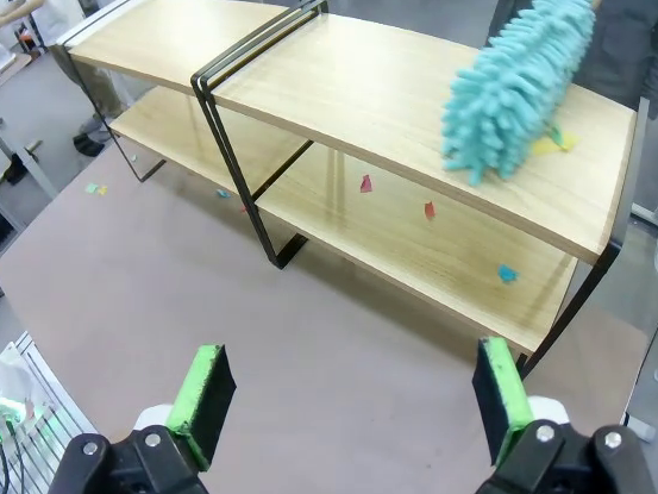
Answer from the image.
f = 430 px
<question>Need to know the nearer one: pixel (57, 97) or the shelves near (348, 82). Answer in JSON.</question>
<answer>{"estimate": "shelves near (348, 82)"}</answer>
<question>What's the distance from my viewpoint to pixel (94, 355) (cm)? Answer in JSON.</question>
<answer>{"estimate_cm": 64.4}</answer>
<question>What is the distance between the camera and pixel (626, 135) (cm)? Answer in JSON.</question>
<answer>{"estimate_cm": 32.7}</answer>
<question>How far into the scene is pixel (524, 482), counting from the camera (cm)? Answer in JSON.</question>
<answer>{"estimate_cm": 7.2}</answer>
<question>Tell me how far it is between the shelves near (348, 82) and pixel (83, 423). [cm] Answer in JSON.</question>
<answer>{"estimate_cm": 79.6}</answer>
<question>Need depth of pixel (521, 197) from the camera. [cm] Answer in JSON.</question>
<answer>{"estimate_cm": 29.9}</answer>
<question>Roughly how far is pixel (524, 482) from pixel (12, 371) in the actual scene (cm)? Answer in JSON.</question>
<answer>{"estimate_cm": 101.7}</answer>
